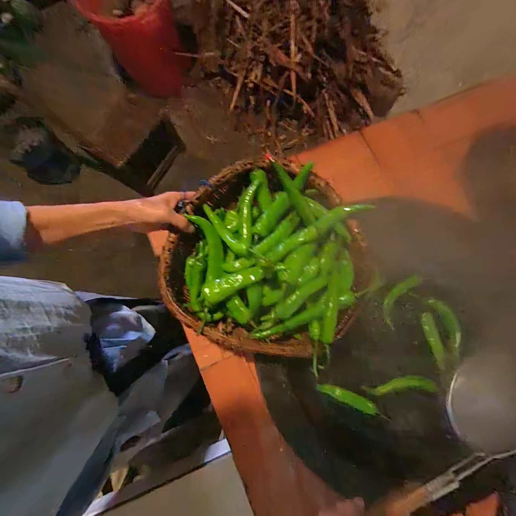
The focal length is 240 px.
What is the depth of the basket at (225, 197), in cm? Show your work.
Opposite edges: (158, 270), (369, 271)
Actual span ≈ 40.0 cm
Span in pixels = √((369 − 158)² + (271 − 270)²) = 211 px
Distance = focal length × actual span ÷ span in pixels = 240 × 40.0 ÷ 211 = 45.5 cm
